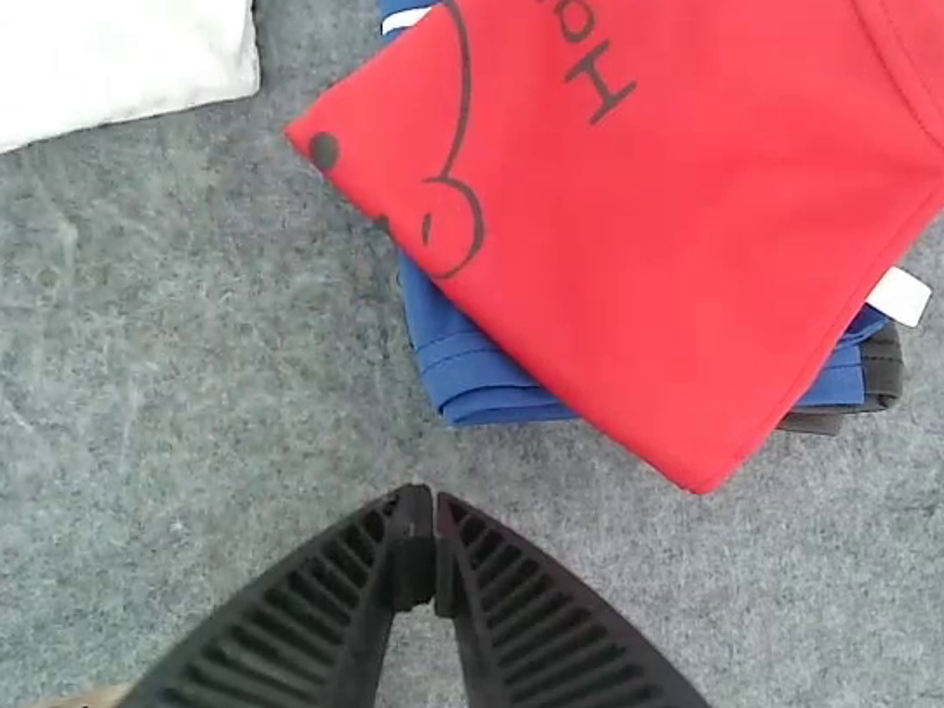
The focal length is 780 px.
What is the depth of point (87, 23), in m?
0.222
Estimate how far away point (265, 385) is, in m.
0.234
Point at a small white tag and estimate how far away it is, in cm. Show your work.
Pixel: (903, 296)
Edges: (879, 282), (923, 310)
Size in pixels = √((923 − 879)² + (310 − 282)²) = 52 px
Physical size ≈ 1.6 cm
Depth = focal length × physical size / size in pixels = 780 × 1.6 / 52 = 24.0 cm
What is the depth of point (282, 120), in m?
0.236
